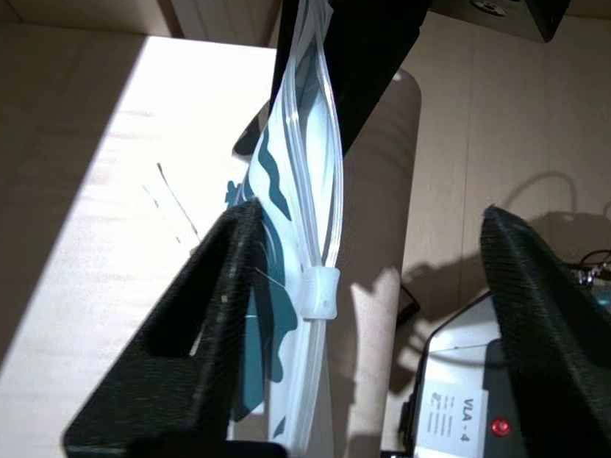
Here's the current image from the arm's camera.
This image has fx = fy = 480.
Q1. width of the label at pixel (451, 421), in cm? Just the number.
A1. 9.9

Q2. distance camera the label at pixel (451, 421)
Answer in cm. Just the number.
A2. 72.6

